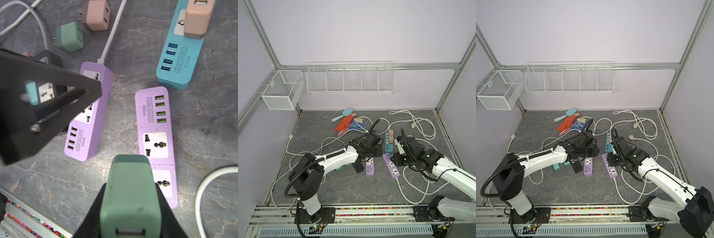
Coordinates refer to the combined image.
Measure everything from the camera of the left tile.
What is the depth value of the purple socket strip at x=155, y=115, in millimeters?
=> approx. 189 millimeters
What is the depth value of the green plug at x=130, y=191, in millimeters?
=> approx. 63 millimeters
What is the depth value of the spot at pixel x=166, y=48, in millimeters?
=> approx. 185 millimeters
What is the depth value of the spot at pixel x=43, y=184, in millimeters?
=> approx. 309 millimeters
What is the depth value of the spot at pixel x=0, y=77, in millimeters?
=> approx. 78 millimeters
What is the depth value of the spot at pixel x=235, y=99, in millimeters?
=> approx. 177 millimeters
